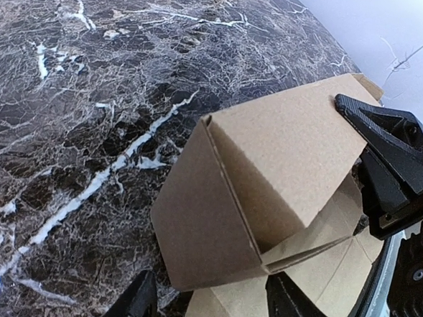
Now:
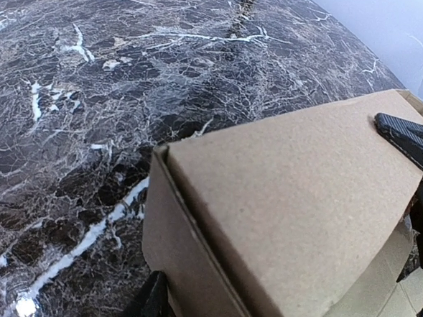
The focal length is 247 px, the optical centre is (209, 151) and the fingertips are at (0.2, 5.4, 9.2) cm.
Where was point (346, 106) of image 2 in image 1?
[313, 87]
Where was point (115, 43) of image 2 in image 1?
[114, 15]
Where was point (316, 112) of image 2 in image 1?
[293, 93]
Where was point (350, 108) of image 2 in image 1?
[316, 89]
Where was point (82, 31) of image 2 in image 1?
[82, 1]
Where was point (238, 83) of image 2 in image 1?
[220, 62]
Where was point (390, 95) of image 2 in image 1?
[346, 78]
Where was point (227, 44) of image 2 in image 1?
[212, 26]
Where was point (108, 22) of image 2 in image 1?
out of view
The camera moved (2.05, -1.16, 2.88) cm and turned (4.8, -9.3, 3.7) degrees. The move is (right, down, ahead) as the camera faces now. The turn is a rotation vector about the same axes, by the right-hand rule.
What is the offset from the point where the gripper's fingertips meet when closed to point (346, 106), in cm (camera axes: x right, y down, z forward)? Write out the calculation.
In image 1: (313, 87)
Lens distortion: too large to triangulate
Depth ≈ 9.2 cm
Right of the camera ≈ 5.8 cm
Down from the camera ≈ -1.9 cm
Offset = (right, down, depth) − fingertips = (5.8, -1.9, 9.2) − (0.2, 5.4, 9.2) = (5.6, -7.3, 0.0) cm
Would closing now pinch that exact spot? no
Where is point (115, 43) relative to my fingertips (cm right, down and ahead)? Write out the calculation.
In image 1: (114, 15)
Lens distortion: too large to triangulate
Depth ≈ 20.6 cm
Right of the camera ≈ -8.8 cm
Down from the camera ≈ -10.2 cm
Offset = (right, down, depth) − fingertips = (-8.8, -10.2, 20.6) − (0.2, 5.4, 9.2) = (-9.0, -15.6, 11.4) cm
Would closing now pinch that exact spot? no
